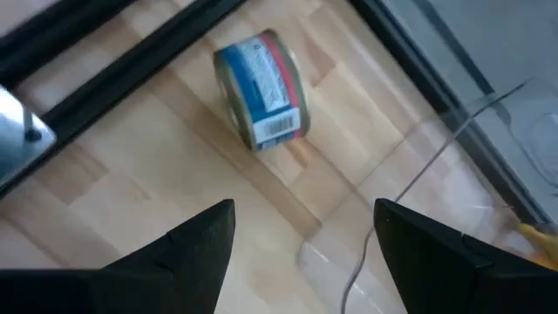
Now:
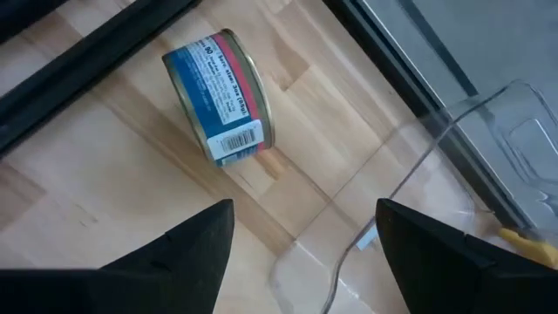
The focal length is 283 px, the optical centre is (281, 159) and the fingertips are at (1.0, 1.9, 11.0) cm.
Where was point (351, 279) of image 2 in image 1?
[372, 263]
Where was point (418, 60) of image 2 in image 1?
[437, 60]
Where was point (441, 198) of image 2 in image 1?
[460, 192]
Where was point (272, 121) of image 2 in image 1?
[308, 111]
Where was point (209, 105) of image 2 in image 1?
[256, 93]
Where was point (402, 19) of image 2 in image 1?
[422, 24]
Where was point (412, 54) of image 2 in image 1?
[432, 54]
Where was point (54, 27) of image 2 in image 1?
[118, 30]
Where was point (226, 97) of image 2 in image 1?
[271, 87]
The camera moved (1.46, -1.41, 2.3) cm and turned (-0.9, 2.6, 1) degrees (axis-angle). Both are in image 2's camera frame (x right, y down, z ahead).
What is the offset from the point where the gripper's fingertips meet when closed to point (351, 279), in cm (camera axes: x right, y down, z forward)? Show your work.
In image 1: (372, 263)
Lens distortion: small
Corrected for the turn = (372, 263) rotated by (0.9, -2.6, -1) degrees = (359, 255)
Shift in y = 255 - 279 = -24 px
Pixels from centre = 255 - 159 = 96 px
Depth = (focal length * move down - pixels from centre * move ahead) / shift = (283 * (-1.41) - 96 * 2.3) / (-24) = (-399.03 - 220.8) / (-24) = -619.83 / (-24) = 25.8 cm
Right of the camera = (x - centre x) * depth / focal length = (351 - 281) * 25.8 / 283 = 6.4 cm
Down from the camera = (y - centre y) * depth / focal length = (279 - 159) * 25.8 / 283 = 10.9 cm
Offset = (right, down, depth) - fingertips = (6.4, 10.9, 25.8) - (1.0, 1.9, 11.0) = (5.4, 9.0, 14.8) cm
If I closed now, would that point be between the fingertips? no
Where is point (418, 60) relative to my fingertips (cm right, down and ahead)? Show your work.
In image 1: (437, 60)
Lens distortion: small
Corrected for the turn = (437, 60) rotated by (0.9, -2.6, -1) degrees = (420, 55)
Shift in y = 55 - 60 = -5 px, too small to triangulate
Depth by eye ≈ 28.7 cm
Right of the camera ≈ 14.1 cm
Down from the camera ≈ -10.1 cm
Offset = (right, down, depth) - fingertips = (14.1, -10.1, 28.7) - (1.0, 1.9, 11.0) = (13.1, -12.0, 17.7) cm
If I closed now, would that point be between the fingertips? no
